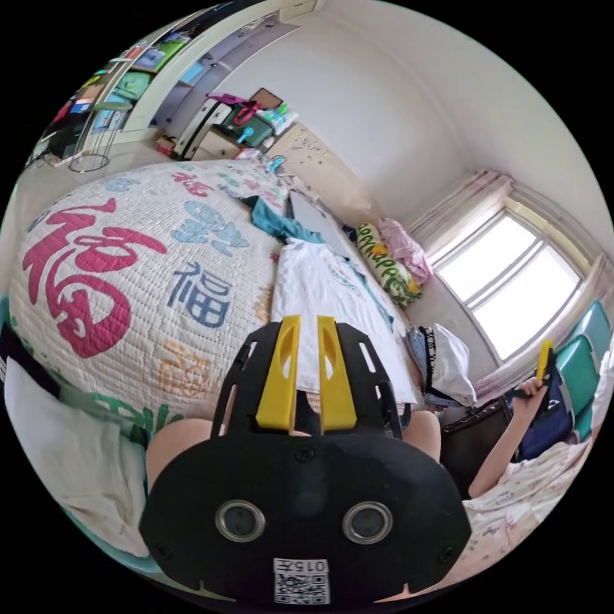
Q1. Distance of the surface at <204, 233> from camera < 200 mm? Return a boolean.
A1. False

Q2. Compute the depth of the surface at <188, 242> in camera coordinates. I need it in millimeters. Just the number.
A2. 317

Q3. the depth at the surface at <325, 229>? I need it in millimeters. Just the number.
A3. 1422

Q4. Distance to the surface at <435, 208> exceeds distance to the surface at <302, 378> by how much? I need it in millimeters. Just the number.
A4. 2103

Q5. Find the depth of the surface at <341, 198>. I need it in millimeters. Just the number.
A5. 2611

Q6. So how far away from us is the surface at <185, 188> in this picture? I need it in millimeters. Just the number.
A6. 398

